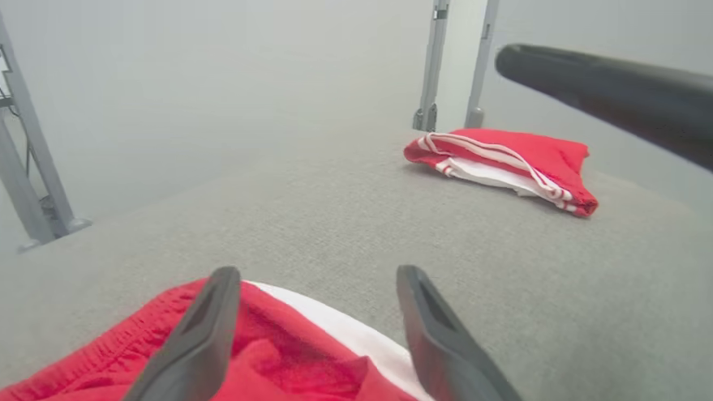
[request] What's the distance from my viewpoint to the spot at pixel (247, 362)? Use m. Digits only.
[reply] 0.16
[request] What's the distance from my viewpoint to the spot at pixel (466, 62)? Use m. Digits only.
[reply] 1.22
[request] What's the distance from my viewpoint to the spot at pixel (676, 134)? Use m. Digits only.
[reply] 0.11
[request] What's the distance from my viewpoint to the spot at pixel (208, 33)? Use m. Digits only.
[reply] 0.67
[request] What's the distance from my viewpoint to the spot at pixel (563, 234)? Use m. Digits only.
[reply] 0.36
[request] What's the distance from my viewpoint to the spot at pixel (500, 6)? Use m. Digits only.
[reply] 1.11
